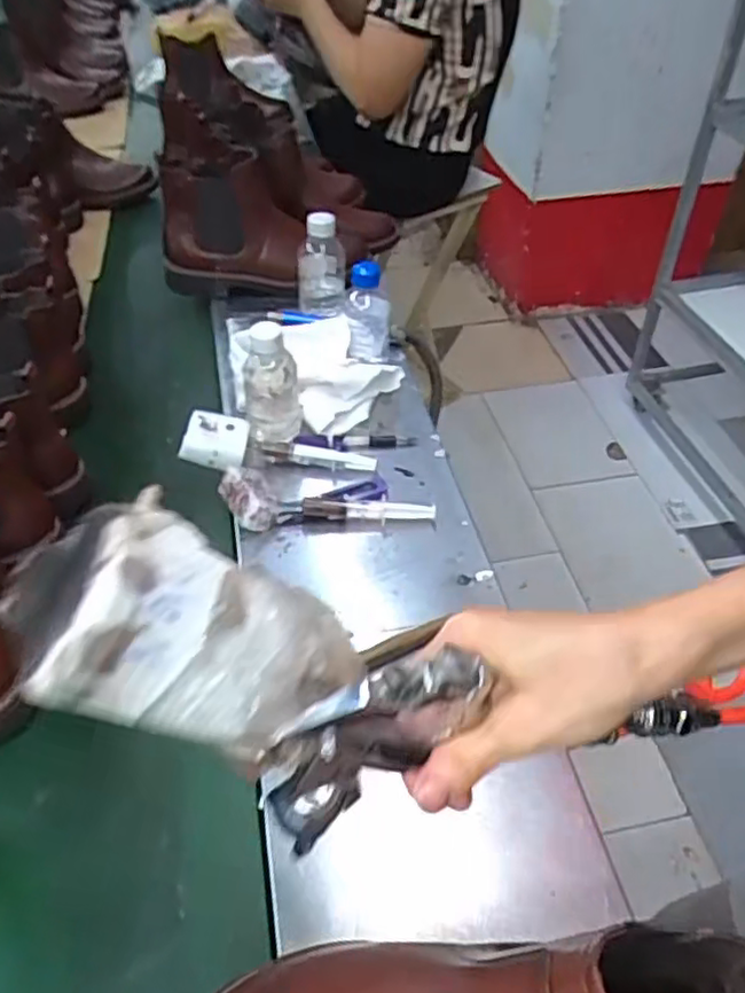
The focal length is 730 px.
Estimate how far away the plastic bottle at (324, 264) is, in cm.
93.3
